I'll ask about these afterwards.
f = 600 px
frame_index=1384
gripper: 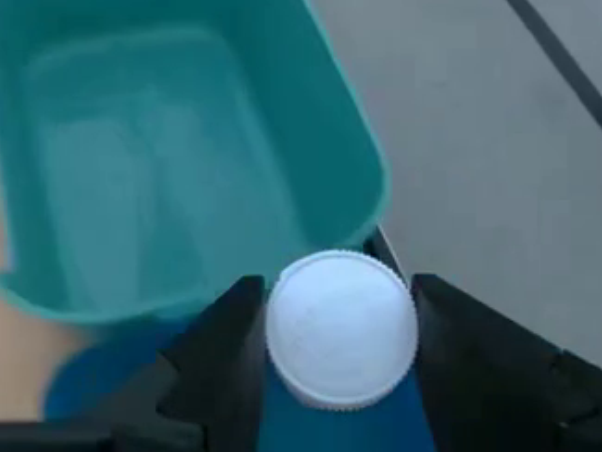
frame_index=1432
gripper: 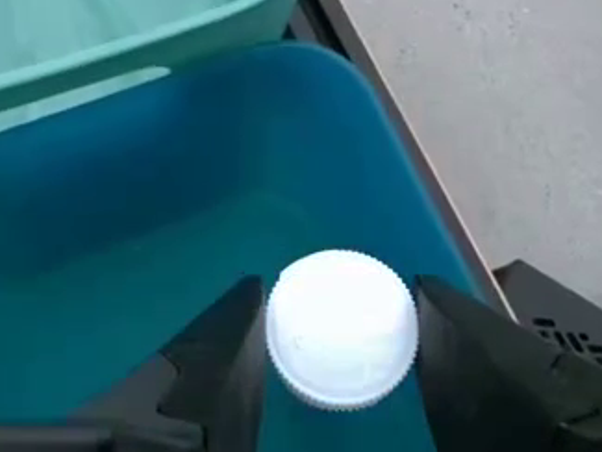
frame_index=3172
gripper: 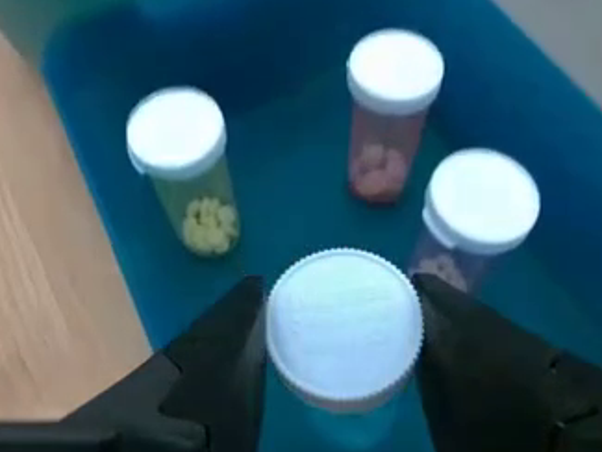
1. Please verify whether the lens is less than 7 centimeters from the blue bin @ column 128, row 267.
no
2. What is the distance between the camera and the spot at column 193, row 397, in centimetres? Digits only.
6.3
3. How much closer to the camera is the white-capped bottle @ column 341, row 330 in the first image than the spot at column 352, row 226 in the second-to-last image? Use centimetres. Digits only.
5.5
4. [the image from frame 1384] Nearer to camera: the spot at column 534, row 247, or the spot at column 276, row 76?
spot at column 276, row 76
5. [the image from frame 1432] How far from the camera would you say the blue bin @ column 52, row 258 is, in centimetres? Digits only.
16.4
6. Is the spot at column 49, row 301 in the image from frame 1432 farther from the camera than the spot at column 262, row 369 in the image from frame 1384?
yes
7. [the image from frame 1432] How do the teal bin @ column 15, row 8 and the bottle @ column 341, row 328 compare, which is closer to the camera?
bottle
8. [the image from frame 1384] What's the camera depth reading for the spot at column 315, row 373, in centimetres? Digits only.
9.7
